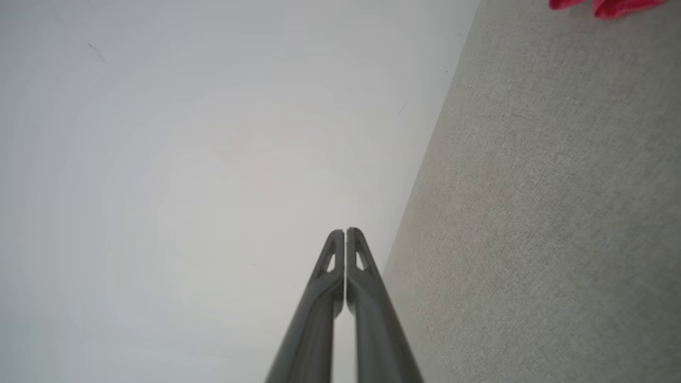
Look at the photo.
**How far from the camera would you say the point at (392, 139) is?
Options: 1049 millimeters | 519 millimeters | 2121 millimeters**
519 millimeters

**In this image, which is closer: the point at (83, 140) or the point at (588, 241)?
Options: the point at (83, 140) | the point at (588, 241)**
the point at (588, 241)

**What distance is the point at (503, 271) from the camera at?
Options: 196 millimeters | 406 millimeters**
196 millimeters

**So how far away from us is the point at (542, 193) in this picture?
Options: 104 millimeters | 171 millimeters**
171 millimeters

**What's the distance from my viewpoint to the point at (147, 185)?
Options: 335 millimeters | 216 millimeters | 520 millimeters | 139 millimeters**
520 millimeters

